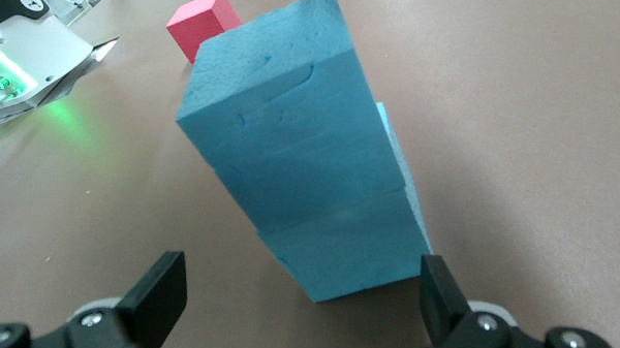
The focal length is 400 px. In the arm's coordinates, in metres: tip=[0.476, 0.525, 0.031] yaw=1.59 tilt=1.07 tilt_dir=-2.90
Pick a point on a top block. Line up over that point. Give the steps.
Top block: at (280, 100)
Spot straight below the gripper: (307, 262)
Offset right in the picture ≈ 0.024 m, after correcting for the viewing angle (in raw pixels, the point is left of the landing spot)
Offset up in the picture ≈ 0.007 m
Picture right, in the arm's axes = (cos(yaw), sin(yaw)) = (cos(1.59), sin(1.59)) = (-0.019, 1.000)
Picture up, in the arm's axes = (-sin(yaw), cos(yaw)) = (-1.000, -0.019)
Move = offset right × picture right + offset up × picture up = 0.024 × (-0.019, 1.000) + 0.007 × (-1.000, -0.019) = (-0.007, 0.024) m
Target = tip + move = (0.476, 0.525) + (-0.007, 0.024) = (0.469, 0.549) m
Distance to move = √((-0.007)² + 0.024²) = 0.025 m
Lined up before the move (within 0.02 m)? 0.025 ≥ 0.02, so no
